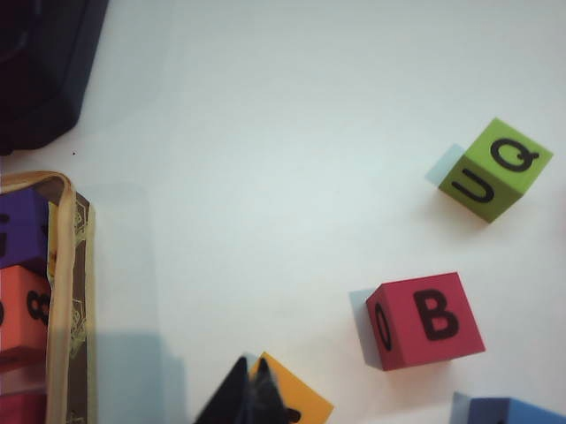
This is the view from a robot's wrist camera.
After rotating the image 180 degrees, would the lime-green block at (469, 185) be shown higher than the blue block at (486, 410)?
no
The arm nudges the red block at (24, 408) directly toward the blue block at (486, 410). In which image direction does the red block at (24, 408) move, right or left?
right
If a gradient fades the image to black at its bottom edge, which of the blue block at (486, 410) or the lime-green block at (469, 185) would be dimmed more?
the blue block
In image pixel coordinates, with x growing rightward, does the blue block at (486, 410) have a larger x value than the red block at (24, 408)?
yes
